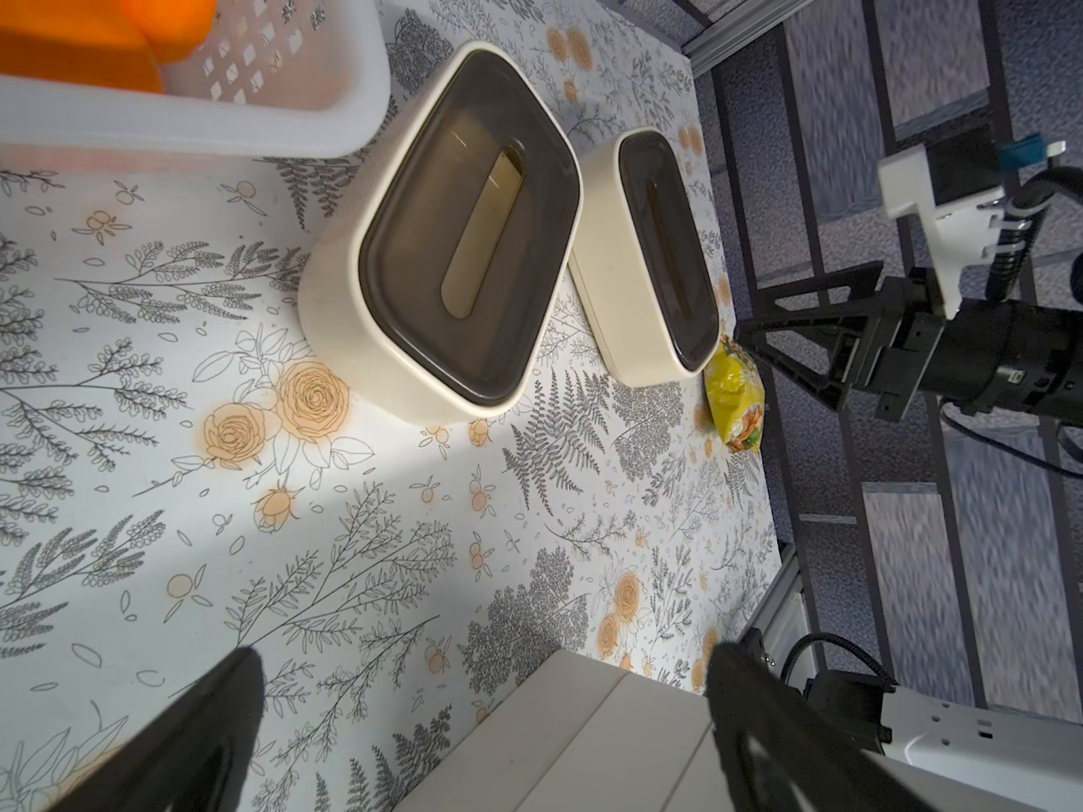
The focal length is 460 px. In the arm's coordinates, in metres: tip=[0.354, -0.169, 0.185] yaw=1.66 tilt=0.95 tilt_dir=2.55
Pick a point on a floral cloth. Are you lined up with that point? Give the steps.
Floral cloth: at (116, 494)
Going straight down, the gripper lands at: (249, 582)
Offset right in the image ≈ -0.054 m
Offset up in the image ≈ 0.037 m
Image right, in the arm's axes = (cos(yaw), sin(yaw)) = (cos(1.66), sin(1.66)) = (-0.089, 0.996)
Image up, in the arm's axes = (-sin(yaw), cos(yaw)) = (-0.996, -0.089)
Move = offset right × image right + offset up × image up = -0.054 × (-0.089, 0.996) + 0.037 × (-0.996, -0.089) = (-0.032, -0.057) m
Target = tip + move = (0.354, -0.169) + (-0.032, -0.057) = (0.322, -0.226) m
Length of the move = √((-0.032)² + (-0.057)²) = 0.065 m
Lined up (within 0.02 m)? 0.065 ≥ 0.02, so no
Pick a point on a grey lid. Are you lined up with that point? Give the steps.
Grey lid: at (470, 230)
Going straight down, the gripper lands at: (249, 582)
Offset right in the image ≈ 0.074 m
Offset up in the image ≈ 0.168 m
Image right, in the arm's axes = (cos(yaw), sin(yaw)) = (cos(1.66), sin(1.66)) = (-0.089, 0.996)
Image up, in the arm's axes = (-sin(yaw), cos(yaw)) = (-0.996, -0.089)
Move = offset right × image right + offset up × image up = 0.074 × (-0.089, 0.996) + 0.168 × (-0.996, -0.089) = (-0.174, 0.059) m
Target = tip + move = (0.354, -0.169) + (-0.174, 0.059) = (0.180, -0.110) m
Length of the move = √((-0.174)² + 0.059²) = 0.184 m
Lined up (within 0.02 m)? 0.184 ≥ 0.02, so no
